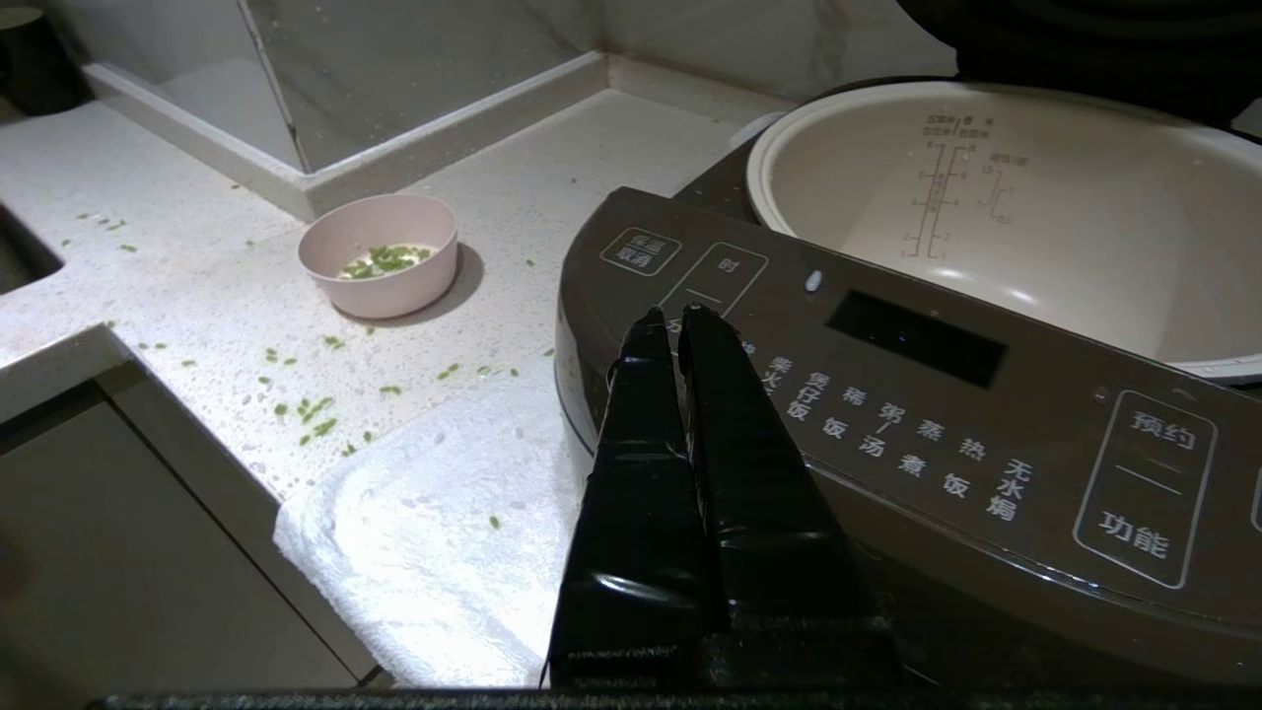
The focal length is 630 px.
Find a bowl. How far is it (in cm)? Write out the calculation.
Pixel: (379, 254)
Edges: (299, 256), (456, 256)
Span in pixels = 456 − 299 = 157 px
Physical span ≈ 12.0 cm
Depth = focal length × physical span / span in pixels = 630 × 12.0 / 157 = 48.2 cm
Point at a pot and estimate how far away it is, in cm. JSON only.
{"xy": [1034, 217], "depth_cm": 37.4}
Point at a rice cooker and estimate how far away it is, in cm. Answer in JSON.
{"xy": [887, 395], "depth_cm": 15.2}
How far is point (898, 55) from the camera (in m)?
0.59
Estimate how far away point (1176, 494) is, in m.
0.13
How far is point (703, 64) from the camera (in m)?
0.73
